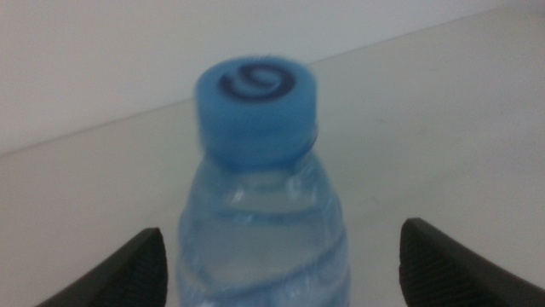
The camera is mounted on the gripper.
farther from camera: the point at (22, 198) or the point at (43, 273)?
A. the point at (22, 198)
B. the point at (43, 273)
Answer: A.
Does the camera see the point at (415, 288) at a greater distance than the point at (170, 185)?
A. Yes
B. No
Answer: B.
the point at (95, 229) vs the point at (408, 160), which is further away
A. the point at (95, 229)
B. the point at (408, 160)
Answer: B.
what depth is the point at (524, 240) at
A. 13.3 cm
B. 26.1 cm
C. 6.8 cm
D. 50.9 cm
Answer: B.
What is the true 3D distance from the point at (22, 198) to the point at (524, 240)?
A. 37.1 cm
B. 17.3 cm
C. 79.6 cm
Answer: A.
